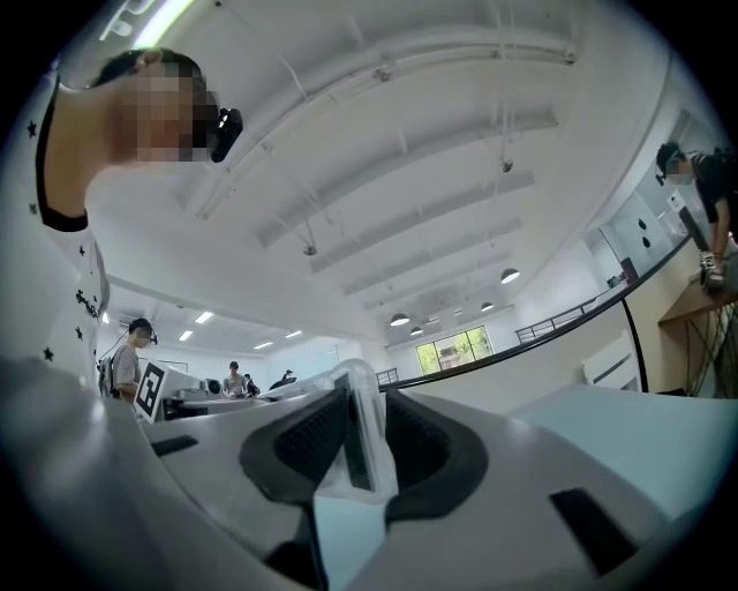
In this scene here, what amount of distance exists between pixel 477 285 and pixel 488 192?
153.54 inches

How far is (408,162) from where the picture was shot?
1.94 m

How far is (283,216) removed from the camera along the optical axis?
7.894 ft

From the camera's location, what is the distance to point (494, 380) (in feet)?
2.08

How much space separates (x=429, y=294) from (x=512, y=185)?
4.16 m

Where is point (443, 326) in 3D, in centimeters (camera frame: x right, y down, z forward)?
(264.7, 88.1, 601.7)

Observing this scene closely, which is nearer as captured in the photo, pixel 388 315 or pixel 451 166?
pixel 451 166

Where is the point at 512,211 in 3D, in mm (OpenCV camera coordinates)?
(3354, -2123, 3168)

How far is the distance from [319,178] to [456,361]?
20.724ft

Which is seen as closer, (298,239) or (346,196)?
(346,196)

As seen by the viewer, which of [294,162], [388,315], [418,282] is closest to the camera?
[294,162]

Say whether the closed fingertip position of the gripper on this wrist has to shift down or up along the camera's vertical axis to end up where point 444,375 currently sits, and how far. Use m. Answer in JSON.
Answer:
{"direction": "down", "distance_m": 0.292}

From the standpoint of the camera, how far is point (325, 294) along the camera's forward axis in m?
4.26

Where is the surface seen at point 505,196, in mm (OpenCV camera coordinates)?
(2827, -2194, 2775)

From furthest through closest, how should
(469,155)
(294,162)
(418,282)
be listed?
(418,282)
(469,155)
(294,162)

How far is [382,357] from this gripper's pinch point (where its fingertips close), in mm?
6401

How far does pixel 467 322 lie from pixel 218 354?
351.10 inches

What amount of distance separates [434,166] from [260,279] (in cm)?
332.8

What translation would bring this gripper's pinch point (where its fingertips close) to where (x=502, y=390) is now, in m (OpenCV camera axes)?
(0.582, 0.335, 0.499)

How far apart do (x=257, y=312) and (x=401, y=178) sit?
3015mm

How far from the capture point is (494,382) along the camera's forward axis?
0.63m

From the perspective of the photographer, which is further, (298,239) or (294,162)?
(298,239)

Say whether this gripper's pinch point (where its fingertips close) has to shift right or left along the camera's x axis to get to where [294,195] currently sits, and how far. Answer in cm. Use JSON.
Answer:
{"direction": "left", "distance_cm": 107.1}

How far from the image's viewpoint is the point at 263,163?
1.45 metres

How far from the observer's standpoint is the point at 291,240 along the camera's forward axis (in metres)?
2.89

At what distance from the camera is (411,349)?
6.05 meters

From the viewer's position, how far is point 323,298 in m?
4.13
